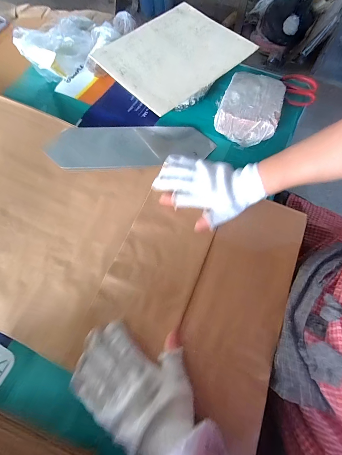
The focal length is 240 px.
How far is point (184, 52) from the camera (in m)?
0.500
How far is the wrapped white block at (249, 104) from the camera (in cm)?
50.0
